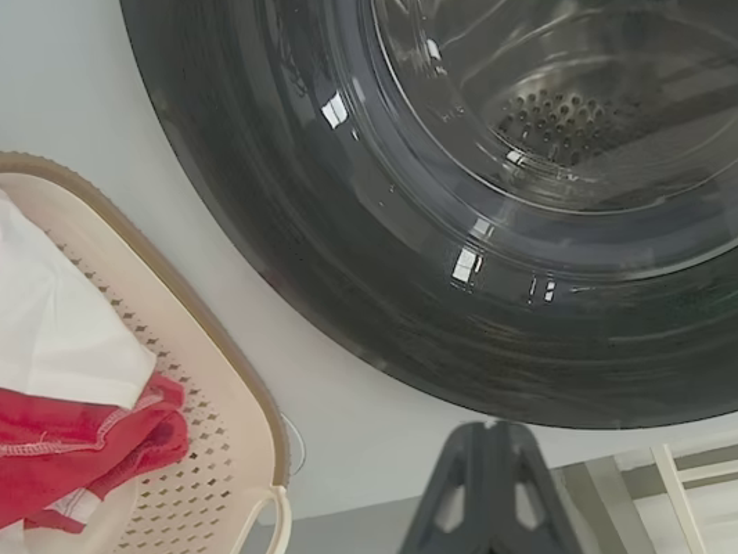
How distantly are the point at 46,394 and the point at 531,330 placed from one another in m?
0.31

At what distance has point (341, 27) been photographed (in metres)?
0.43

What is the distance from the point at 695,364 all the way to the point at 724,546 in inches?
57.21

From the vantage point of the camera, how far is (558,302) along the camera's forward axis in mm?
458

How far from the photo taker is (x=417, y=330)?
470 mm

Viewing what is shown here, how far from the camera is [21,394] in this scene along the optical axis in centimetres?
42.2

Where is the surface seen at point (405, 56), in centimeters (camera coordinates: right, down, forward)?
(2.5, -13.5, 43.6)

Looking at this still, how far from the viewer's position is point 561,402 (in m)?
0.45

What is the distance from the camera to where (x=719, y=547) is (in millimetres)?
1529

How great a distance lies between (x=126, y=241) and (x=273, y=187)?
105 mm

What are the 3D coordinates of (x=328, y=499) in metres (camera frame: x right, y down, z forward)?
(-0.034, 0.193, 0.576)

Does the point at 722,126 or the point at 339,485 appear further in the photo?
the point at 339,485

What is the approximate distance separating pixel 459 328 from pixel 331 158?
0.463 feet

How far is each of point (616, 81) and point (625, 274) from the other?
0.408 ft

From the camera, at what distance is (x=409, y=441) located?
517mm

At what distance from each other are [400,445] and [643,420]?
19.0 cm

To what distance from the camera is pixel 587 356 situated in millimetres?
451

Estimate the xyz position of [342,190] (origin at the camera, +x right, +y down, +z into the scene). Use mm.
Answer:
(-14, -56, 464)

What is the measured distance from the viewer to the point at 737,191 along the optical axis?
0.40 metres
